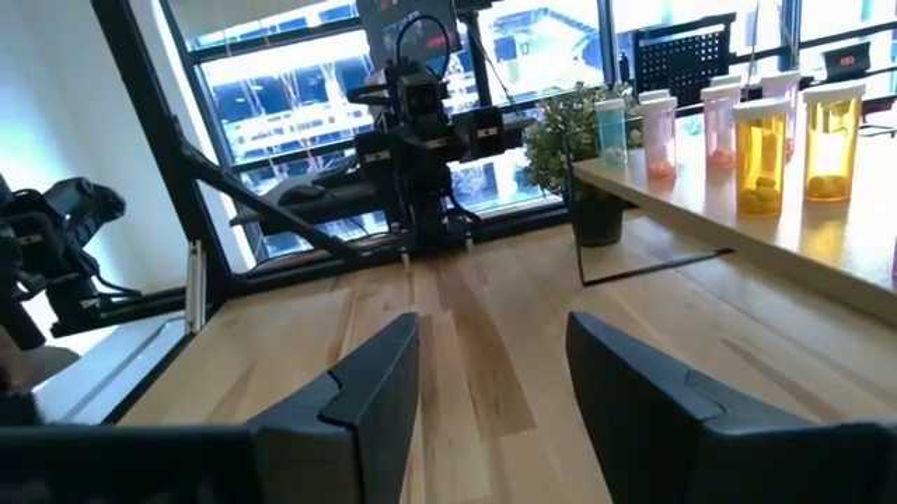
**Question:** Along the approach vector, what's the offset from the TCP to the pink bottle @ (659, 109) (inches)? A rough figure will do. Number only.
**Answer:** 11

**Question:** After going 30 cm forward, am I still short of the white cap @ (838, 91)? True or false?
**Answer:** False

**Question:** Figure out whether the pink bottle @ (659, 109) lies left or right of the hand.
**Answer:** right

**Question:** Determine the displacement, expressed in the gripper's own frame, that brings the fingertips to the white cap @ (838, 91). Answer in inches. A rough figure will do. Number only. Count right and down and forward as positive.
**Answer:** 7, -2, 6

